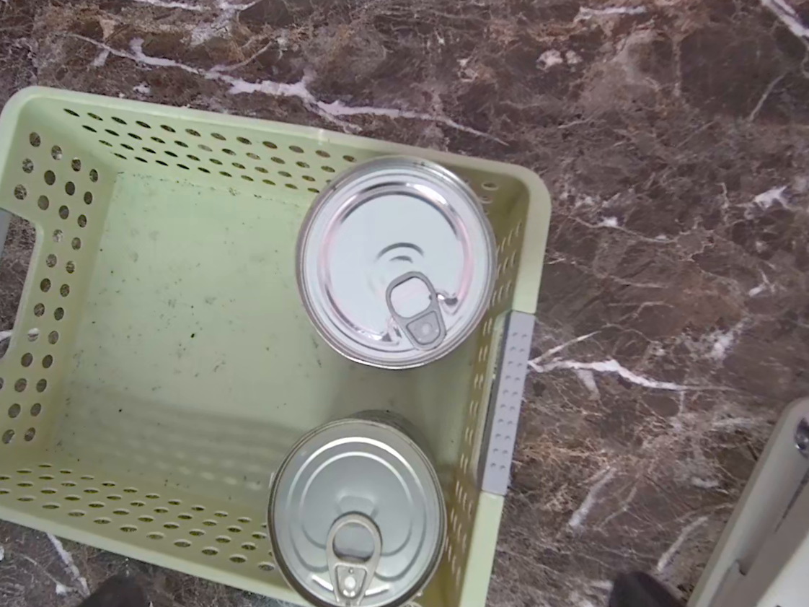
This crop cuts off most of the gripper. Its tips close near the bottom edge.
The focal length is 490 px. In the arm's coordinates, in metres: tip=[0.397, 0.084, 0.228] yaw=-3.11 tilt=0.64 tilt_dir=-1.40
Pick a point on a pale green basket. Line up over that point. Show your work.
Pale green basket: at (122, 434)
Where the gripper would land: (398, 507)
Gap right in the image ≈ -0.189 m
Gap up in the image ≈ 0.022 m
Image right, in the arm's axes = (cos(yaw), sin(yaw)) = (cos(-3.11), sin(-3.11)) = (-1.000, -0.032)
Image up, in the arm's axes = (-sin(yaw), cos(yaw)) = (0.032, -1.000)
Move = gap right × image right + gap up × image up = -0.189 × (-1.000, -0.032) + 0.022 × (0.032, -1.000) = (0.190, -0.016) m
Target = tip + move = (0.397, 0.084) + (0.190, -0.016) = (0.587, 0.068) m
Distance to move = √(0.190² + (-0.016)²) = 0.191 m
Lined up before the move (within 0.02 m)? 0.191 ≥ 0.02, so no
